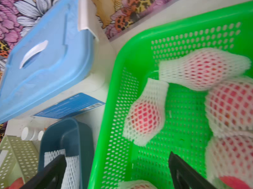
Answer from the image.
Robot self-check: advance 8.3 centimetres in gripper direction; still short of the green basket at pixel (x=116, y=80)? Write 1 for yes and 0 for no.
1
